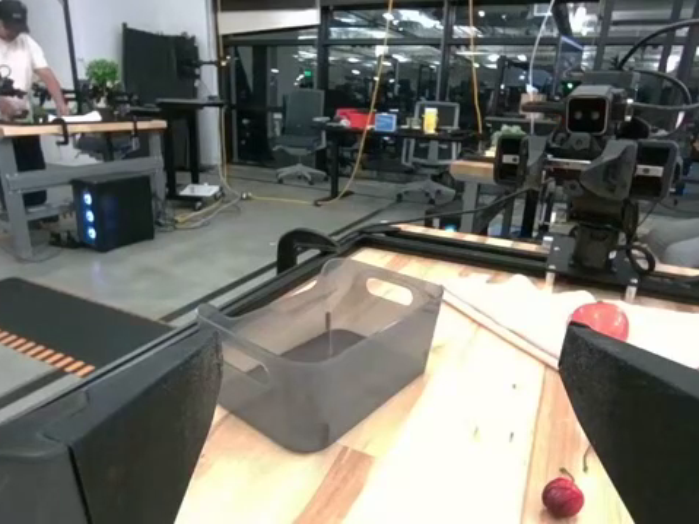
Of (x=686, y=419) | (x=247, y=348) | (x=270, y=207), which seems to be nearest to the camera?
(x=686, y=419)

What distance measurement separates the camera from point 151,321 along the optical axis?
88.86 inches

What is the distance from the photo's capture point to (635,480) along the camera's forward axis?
0.272 ft

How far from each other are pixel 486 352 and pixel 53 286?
9.086 feet

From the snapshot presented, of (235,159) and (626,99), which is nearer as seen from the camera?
(626,99)

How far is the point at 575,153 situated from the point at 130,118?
340.5 centimetres

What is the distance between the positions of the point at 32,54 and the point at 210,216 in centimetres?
167.7

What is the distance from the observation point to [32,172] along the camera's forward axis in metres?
2.911

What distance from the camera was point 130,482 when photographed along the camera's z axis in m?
0.070

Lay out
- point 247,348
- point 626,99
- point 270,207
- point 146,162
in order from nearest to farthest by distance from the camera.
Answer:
point 247,348
point 626,99
point 146,162
point 270,207

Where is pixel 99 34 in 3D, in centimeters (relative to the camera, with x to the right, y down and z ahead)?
(-208.7, -190.3, 390.7)

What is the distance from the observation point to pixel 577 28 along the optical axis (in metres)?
4.141

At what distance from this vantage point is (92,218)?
3.081 metres

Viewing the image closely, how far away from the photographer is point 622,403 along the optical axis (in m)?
0.086

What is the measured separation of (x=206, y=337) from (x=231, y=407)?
0.305m

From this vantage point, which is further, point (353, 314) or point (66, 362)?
point (66, 362)

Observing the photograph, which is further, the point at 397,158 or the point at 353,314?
the point at 397,158

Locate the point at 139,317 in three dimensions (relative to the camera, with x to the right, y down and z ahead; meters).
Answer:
(-1.033, 0.272, 2.301)

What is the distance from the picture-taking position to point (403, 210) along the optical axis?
4.344 m

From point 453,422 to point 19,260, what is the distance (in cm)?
337.8

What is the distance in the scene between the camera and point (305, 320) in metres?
0.493

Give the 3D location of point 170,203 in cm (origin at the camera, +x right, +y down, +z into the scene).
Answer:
(-155.5, -50.5, 406.9)

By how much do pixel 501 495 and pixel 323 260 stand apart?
451 millimetres
